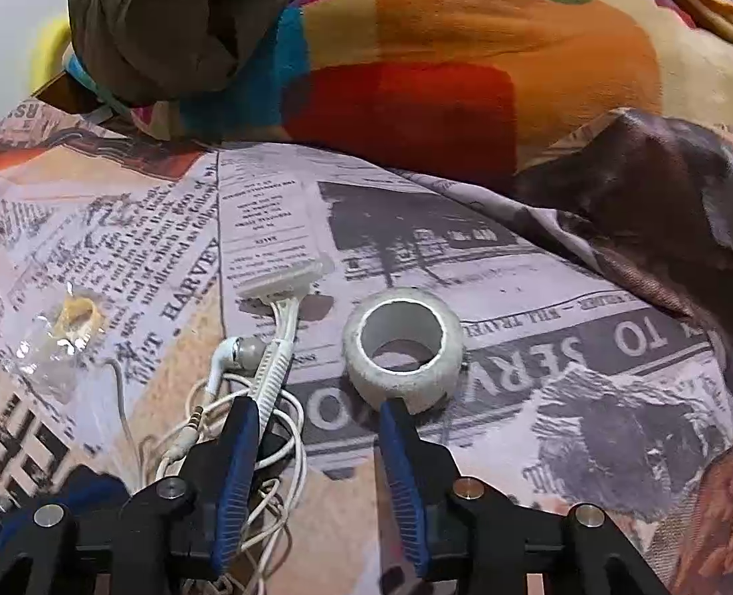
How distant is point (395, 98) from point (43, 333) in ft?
0.829

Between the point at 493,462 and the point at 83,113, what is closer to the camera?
the point at 493,462

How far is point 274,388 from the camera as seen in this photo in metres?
0.140

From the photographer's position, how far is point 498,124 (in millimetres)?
219

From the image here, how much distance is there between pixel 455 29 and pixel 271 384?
9.16 inches

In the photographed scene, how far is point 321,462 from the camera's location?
130 millimetres

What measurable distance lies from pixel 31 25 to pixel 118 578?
1363mm

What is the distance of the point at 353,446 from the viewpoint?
5.20 inches

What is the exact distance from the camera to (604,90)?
18.4cm

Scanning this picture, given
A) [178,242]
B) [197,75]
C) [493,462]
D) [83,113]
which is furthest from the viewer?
[83,113]

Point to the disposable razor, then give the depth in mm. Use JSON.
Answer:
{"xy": [279, 322], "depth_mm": 158}

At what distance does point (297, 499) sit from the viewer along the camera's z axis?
123mm

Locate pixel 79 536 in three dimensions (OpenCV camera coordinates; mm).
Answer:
(-57, 50, 59)

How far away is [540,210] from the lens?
197mm

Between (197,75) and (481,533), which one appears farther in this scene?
(197,75)

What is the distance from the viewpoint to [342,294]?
16.6 cm

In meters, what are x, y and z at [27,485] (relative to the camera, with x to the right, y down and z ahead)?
(-0.149, 0.085, 0.124)

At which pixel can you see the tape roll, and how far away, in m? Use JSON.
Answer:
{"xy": [403, 349], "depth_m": 0.144}

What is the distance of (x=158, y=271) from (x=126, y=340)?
39 millimetres
